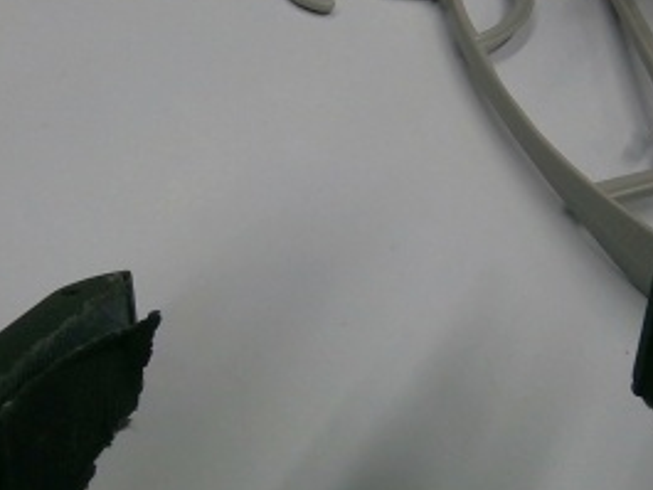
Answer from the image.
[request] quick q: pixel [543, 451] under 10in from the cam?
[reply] Yes.
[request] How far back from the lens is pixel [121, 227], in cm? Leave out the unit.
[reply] 19.4
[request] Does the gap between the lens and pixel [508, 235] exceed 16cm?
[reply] Yes.
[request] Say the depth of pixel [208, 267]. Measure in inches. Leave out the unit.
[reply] 7.3
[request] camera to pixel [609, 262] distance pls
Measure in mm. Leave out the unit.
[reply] 195
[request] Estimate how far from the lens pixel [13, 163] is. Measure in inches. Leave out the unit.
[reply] 8.3
